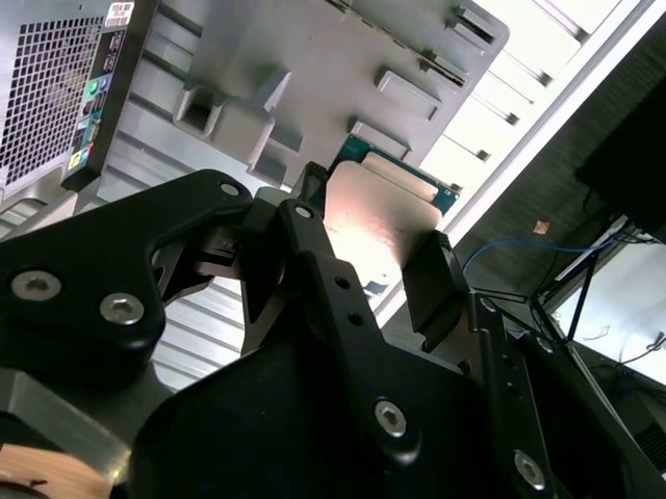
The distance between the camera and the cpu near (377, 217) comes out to one hundred forty-nine millimetres.
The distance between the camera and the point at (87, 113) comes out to three hundred thirty millimetres.
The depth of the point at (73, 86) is two hundred eighty-eight millimetres.
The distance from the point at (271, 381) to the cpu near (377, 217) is ninety millimetres.
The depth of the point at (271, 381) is sixty-nine millimetres.
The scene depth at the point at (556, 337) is one thousand two hundred eleven millimetres.
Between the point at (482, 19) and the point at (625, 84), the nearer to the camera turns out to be the point at (482, 19).
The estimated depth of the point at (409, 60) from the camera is three hundred thirty-seven millimetres.
